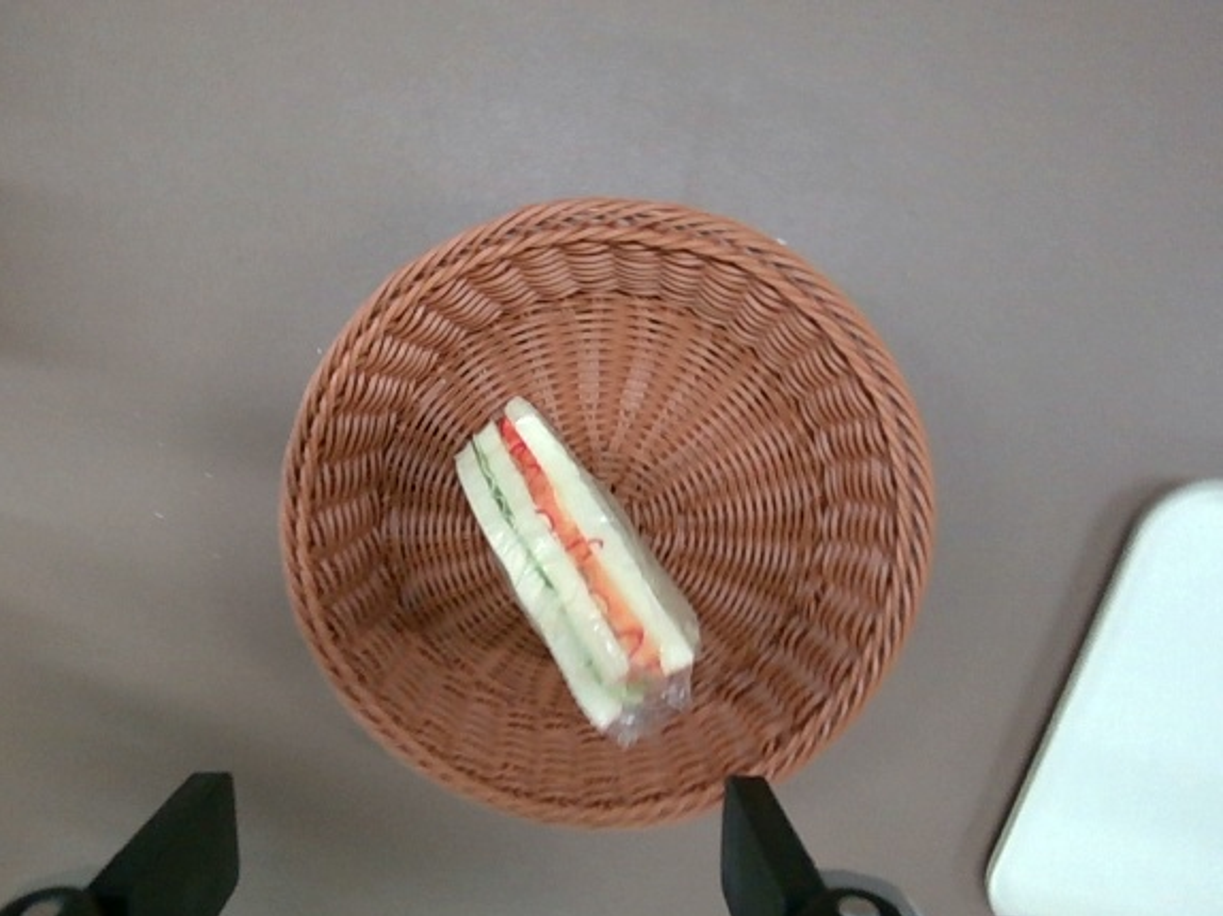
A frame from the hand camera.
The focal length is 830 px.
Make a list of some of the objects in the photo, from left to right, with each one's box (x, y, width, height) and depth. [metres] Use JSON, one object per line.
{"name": "brown wicker basket", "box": [281, 200, 652, 627], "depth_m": 0.400}
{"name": "wrapped sandwich", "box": [456, 398, 243, 348], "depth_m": 0.316}

